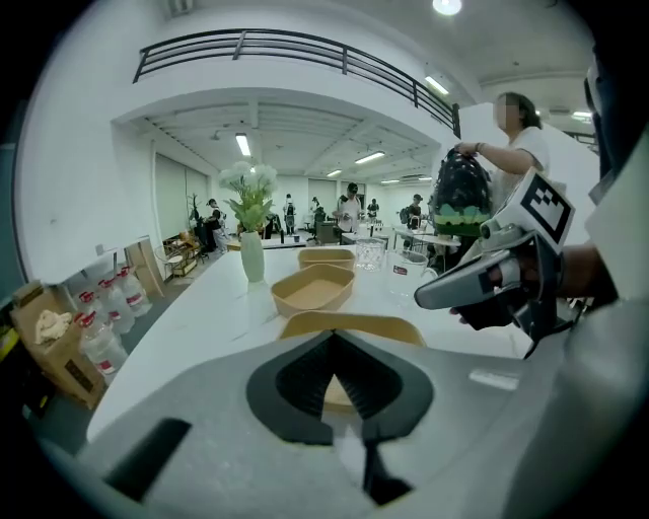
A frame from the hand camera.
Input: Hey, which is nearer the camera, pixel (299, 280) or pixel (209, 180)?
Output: pixel (299, 280)
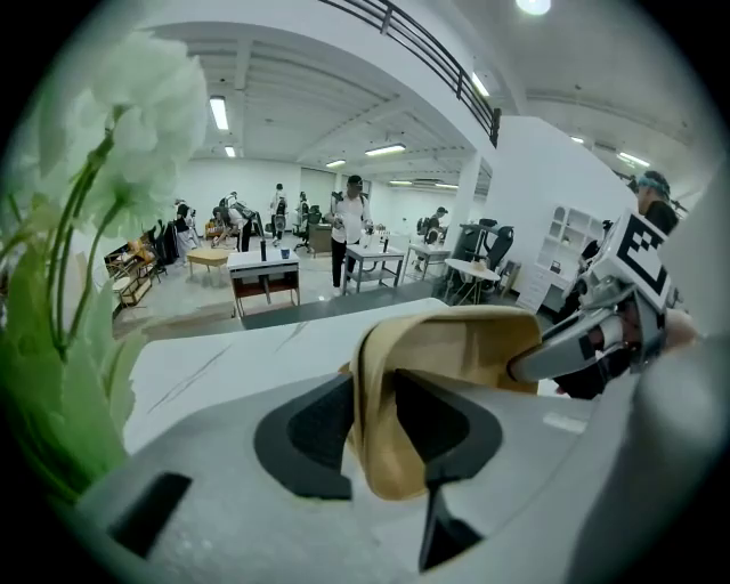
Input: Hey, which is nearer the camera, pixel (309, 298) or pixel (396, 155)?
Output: pixel (309, 298)
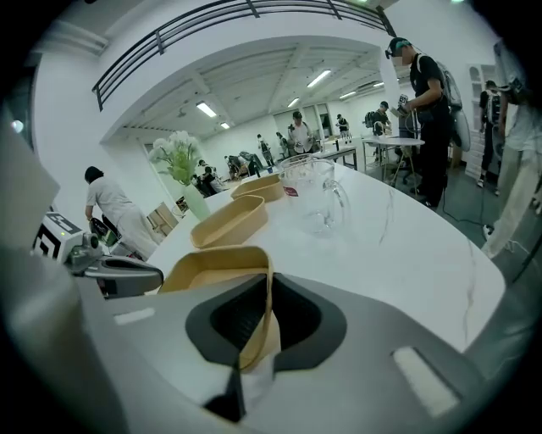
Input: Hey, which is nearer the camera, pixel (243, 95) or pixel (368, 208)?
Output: pixel (368, 208)
